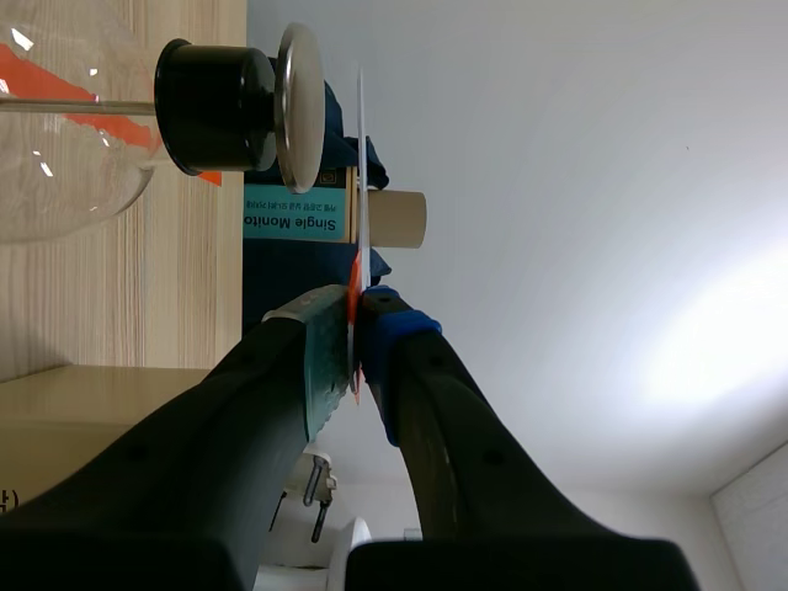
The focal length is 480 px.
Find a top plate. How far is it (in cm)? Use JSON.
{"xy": [299, 92], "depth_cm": 13.9}
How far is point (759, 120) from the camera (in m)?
0.917
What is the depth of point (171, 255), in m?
0.363
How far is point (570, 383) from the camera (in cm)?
161.5
